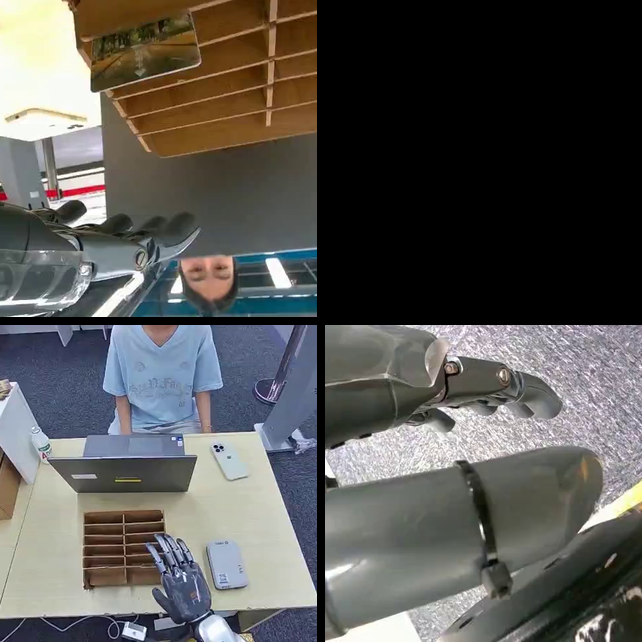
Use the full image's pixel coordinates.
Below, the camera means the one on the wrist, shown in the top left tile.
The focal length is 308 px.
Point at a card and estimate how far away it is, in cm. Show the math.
Pixel: (145, 49)
Edge pixels: (92, 65), (196, 37)
Span in the image = sqrt((196 - 92)^2 + (65 - 37)^2) = 108 px
Real span ≈ 5.0 cm
Distance from the camera = focal length * real span / span in the image = 308 * 5.0 / 108 = 14.3 cm
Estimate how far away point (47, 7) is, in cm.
24.2
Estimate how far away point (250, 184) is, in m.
0.322
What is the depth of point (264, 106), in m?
0.206
